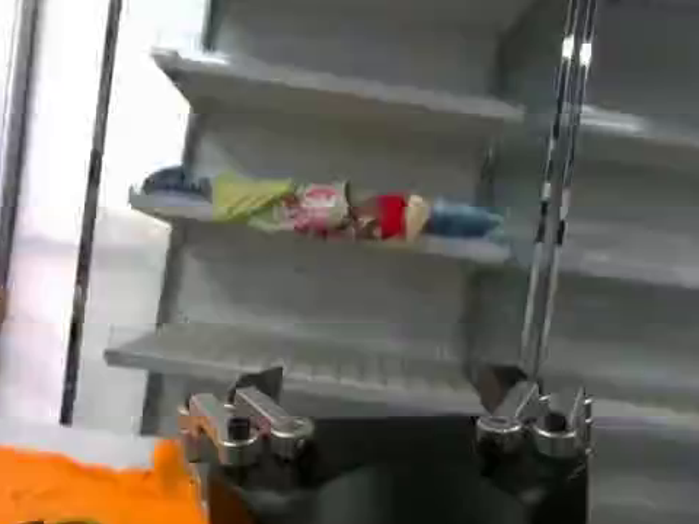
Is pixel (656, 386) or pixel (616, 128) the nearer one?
Pixel (616, 128)
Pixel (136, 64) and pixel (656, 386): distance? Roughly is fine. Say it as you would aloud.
One hundred ninety-seven centimetres
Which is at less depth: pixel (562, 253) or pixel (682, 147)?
Pixel (562, 253)
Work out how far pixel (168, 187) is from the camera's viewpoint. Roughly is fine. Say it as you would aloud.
One hundred twenty centimetres
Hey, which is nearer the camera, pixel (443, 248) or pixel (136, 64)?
Pixel (443, 248)
